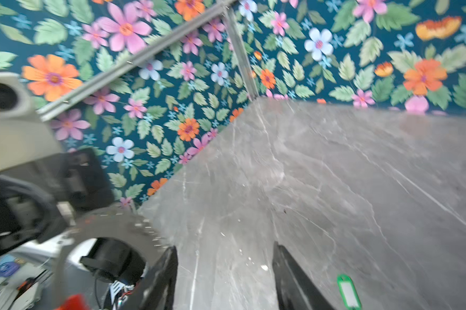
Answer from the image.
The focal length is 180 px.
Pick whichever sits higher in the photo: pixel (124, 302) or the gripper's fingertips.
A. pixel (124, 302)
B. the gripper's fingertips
B
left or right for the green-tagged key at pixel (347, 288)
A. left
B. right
B
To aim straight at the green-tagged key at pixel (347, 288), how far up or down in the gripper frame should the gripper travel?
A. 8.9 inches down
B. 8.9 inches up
A
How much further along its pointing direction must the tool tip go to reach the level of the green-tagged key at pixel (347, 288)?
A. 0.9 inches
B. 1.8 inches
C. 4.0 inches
C
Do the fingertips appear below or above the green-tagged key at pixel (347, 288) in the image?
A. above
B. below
A
